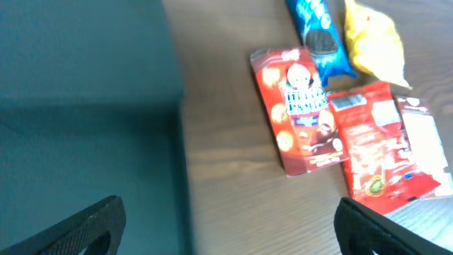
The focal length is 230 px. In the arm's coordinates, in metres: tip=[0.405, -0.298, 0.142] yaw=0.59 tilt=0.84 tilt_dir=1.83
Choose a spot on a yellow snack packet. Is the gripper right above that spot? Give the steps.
Yellow snack packet: at (373, 41)
Where the gripper would land: (176, 206)
Gap right in the image: about 0.262 m
Gap up in the image: about 0.233 m
Image right, in the arm's axes = (cos(yaw), sin(yaw)) = (cos(0.59), sin(0.59)) = (0.831, 0.556)
Image up, in the arm's axes = (-sin(yaw), cos(yaw)) = (-0.556, 0.831)
Move = gap right * image right + gap up * image up = 0.262 * (0.831, 0.556) + 0.233 * (-0.556, 0.831) = (0.088, 0.339) m
New position = tip + move = (0.405, -0.298) + (0.088, 0.339) = (0.493, 0.041) m
Length of the move = sqrt(0.088^2 + 0.339^2) = 0.350 m
Lined up (within 0.02 m)? 0.350 >= 0.02, so no
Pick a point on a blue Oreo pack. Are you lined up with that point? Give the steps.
Blue Oreo pack: at (308, 10)
Where the gripper would land: (176, 206)
Gap right in the image: about 0.152 m
Gap up in the image: about 0.254 m
Image right, in the arm's axes = (cos(yaw), sin(yaw)) = (cos(0.59), sin(0.59)) = (0.831, 0.556)
Image up, in the arm's axes = (-sin(yaw), cos(yaw)) = (-0.556, 0.831)
Move = gap right * image right + gap up * image up = 0.152 * (0.831, 0.556) + 0.254 * (-0.556, 0.831) = (-0.015, 0.296) m
New position = tip + move = (0.405, -0.298) + (-0.015, 0.296) = (0.390, -0.002) m
Length of the move = sqrt((-0.015)^2 + 0.296^2) = 0.296 m
Lined up (within 0.02 m)? 0.296 >= 0.02, so no
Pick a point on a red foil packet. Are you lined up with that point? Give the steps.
Red foil packet: at (293, 94)
Where the gripper would land: (176, 206)
Gap right in the image: about 0.115 m
Gap up in the image: about 0.122 m
Image right, in the arm's axes = (cos(yaw), sin(yaw)) = (cos(0.59), sin(0.59)) = (0.831, 0.556)
Image up, in the arm's axes = (-sin(yaw), cos(yaw)) = (-0.556, 0.831)
Move = gap right * image right + gap up * image up = 0.115 * (0.831, 0.556) + 0.122 * (-0.556, 0.831) = (0.028, 0.165) m
New position = tip + move = (0.405, -0.298) + (0.028, 0.165) = (0.433, -0.133) m
Length of the move = sqrt(0.028^2 + 0.165^2) = 0.167 m
Lined up (within 0.02 m)? 0.167 >= 0.02, so no
